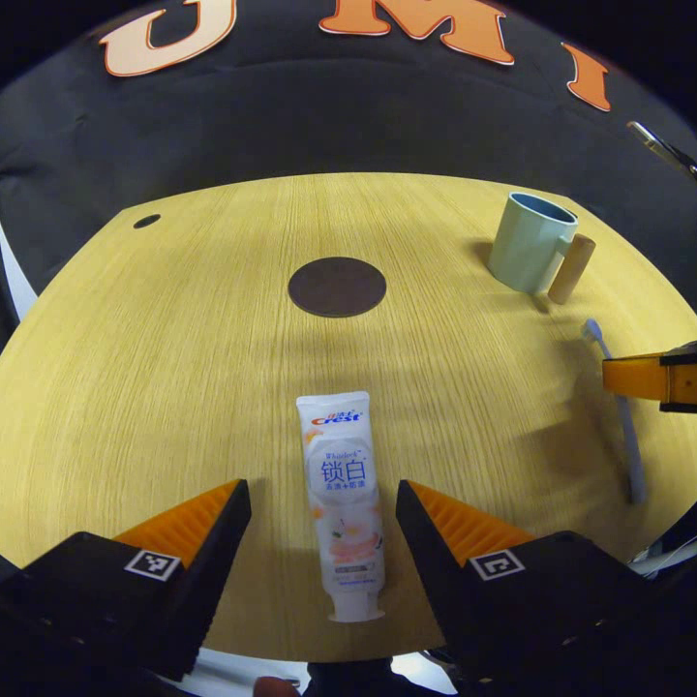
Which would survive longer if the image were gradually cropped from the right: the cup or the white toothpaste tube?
the white toothpaste tube
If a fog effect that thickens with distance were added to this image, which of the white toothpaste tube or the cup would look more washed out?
the cup
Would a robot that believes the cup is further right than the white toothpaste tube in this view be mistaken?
no
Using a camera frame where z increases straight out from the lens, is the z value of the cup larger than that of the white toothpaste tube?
yes
